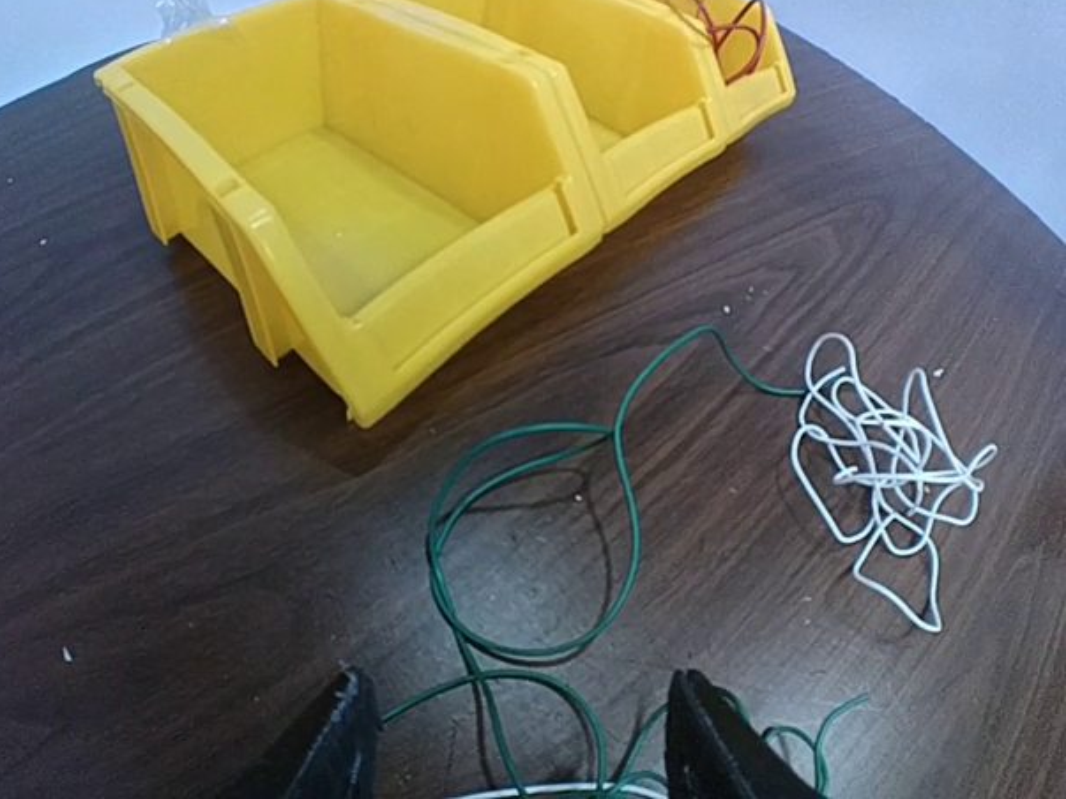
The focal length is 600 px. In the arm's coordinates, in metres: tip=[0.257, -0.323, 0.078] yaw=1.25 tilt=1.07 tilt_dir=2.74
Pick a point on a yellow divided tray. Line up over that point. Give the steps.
Yellow divided tray: pixel (388, 152)
Where the gripper would land: (488, 728)
Gap right in the picture ~ -0.058 m
Gap up in the picture ~ 0.236 m
Picture right, in the arm's axes = (cos(yaw), sin(yaw)) = (cos(1.25), sin(1.25)) = (0.315, 0.949)
Picture up, in the arm's axes = (-sin(yaw), cos(yaw)) = (-0.949, 0.315)
Move = gap right * picture right + gap up * picture up = -0.058 * (0.315, 0.949) + 0.236 * (-0.949, 0.315) = (-0.242, 0.019) m
Target = tip + move = (0.257, -0.323) + (-0.242, 0.019) = (0.015, -0.304) m
Length of the move = sqrt((-0.242)**2 + 0.019**2) = 0.243 m
Lined up already (within 0.02 m)? 0.243 >= 0.02, so no
